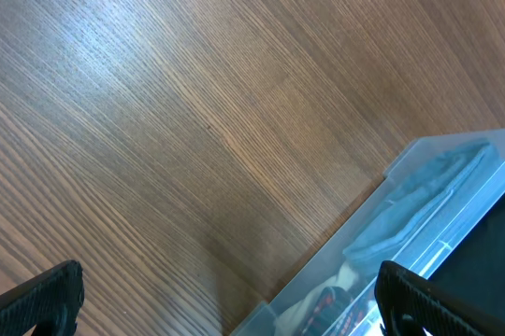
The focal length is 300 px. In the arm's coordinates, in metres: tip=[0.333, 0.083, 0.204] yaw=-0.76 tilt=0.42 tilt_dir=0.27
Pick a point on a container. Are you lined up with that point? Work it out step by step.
Container: pixel (399, 173)
Spot straight below the gripper: (182, 181)
Error right in the picture ≈ 0.239 m
Error up in the picture ≈ 0.006 m
Picture right, in the arm's axes = (cos(yaw), sin(yaw)) = (cos(-0.76), sin(-0.76)) = (0.725, -0.689)
Picture up, in the arm's axes = (-sin(yaw), cos(yaw)) = (0.689, 0.725)
Move = error right × picture right + error up × picture up = 0.239 × (0.725, -0.689) + 0.006 × (0.689, 0.725) = (0.177, -0.160) m
Goal = tip + move = (0.333, 0.083) + (0.177, -0.160) = (0.510, -0.077) m
Distance to move = √(0.177² + (-0.160)²) = 0.239 m
Lined up (within 0.02 m)? 0.239 ≥ 0.02, so no
